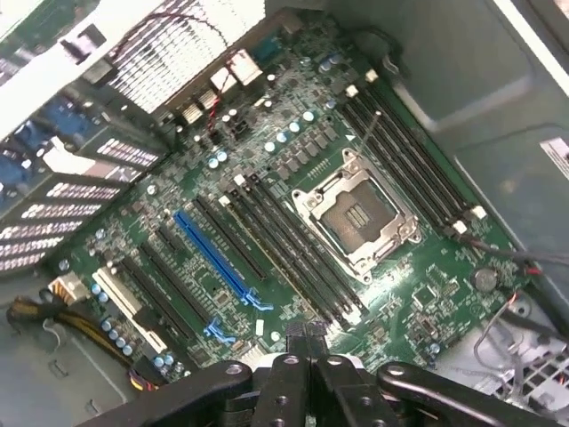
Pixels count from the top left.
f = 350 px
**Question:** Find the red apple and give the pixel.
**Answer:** Red apple not visible.

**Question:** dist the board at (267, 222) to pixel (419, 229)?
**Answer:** 5.2 inches.

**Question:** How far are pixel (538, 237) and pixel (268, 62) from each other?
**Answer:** 10.2 inches.

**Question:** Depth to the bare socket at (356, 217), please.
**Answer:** 11.8 inches.

